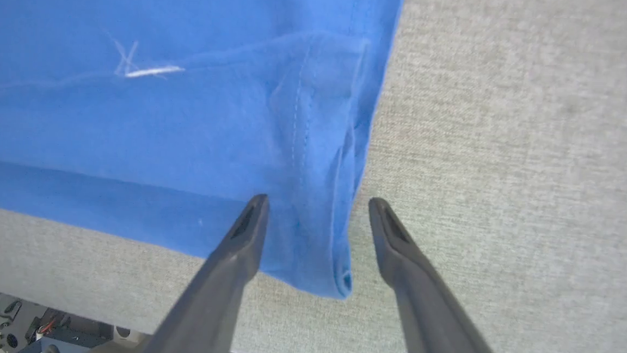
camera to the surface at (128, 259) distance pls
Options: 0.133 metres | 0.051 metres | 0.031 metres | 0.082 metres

0.133 metres

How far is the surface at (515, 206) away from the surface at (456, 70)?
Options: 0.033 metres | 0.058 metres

0.058 metres

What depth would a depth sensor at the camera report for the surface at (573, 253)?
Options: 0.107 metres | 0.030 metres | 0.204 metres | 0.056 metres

0.107 metres

